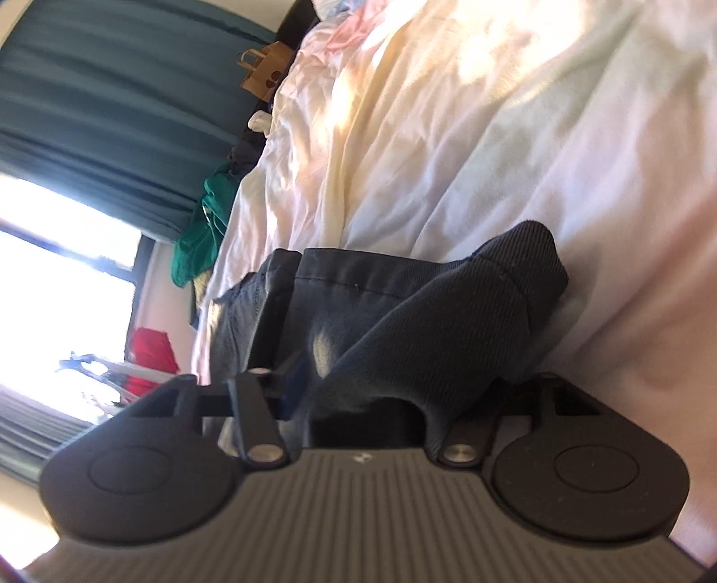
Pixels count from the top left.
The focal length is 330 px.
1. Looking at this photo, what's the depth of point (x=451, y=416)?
About 71 mm
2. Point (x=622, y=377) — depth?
About 78 mm
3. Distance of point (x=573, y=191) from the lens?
About 114 mm
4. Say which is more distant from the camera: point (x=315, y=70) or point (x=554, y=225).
Point (x=315, y=70)
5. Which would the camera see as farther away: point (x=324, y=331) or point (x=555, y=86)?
Point (x=324, y=331)
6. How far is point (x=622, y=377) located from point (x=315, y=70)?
About 631 mm
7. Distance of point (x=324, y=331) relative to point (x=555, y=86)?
About 204 mm
